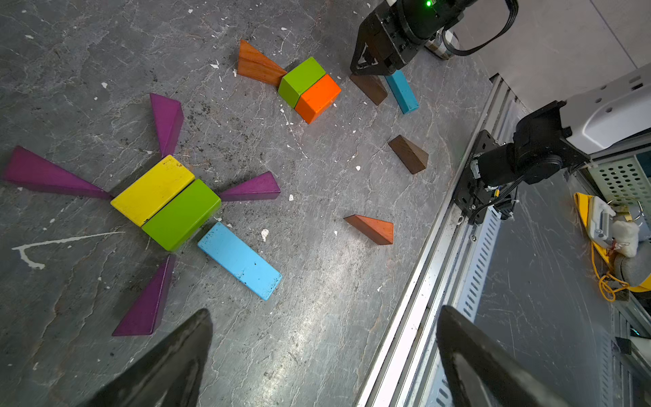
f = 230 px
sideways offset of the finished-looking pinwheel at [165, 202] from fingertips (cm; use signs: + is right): -14.1
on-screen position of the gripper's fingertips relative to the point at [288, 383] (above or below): above
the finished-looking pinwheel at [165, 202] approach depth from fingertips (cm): 11.5
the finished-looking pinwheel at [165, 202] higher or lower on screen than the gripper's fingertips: higher
